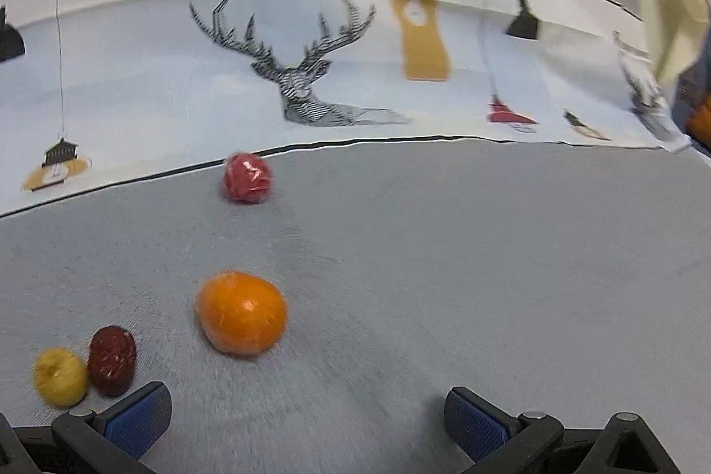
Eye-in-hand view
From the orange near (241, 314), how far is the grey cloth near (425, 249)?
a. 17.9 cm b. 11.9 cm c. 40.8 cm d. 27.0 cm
b
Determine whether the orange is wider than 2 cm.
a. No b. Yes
b
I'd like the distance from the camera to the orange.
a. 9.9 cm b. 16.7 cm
b
